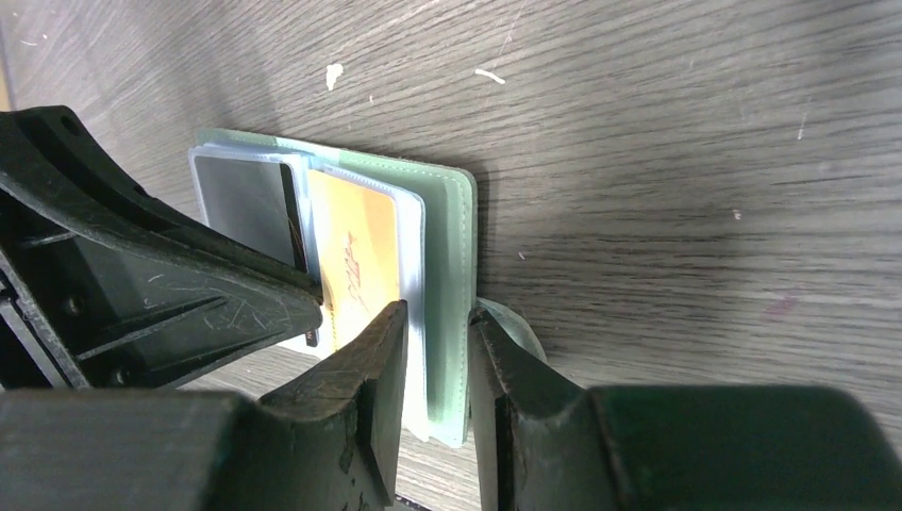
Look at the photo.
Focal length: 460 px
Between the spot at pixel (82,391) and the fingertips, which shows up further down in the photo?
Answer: the spot at pixel (82,391)
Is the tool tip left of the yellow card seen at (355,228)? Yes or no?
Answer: no
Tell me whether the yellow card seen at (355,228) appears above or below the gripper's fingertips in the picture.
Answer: above
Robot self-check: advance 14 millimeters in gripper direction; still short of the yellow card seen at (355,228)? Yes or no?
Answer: yes
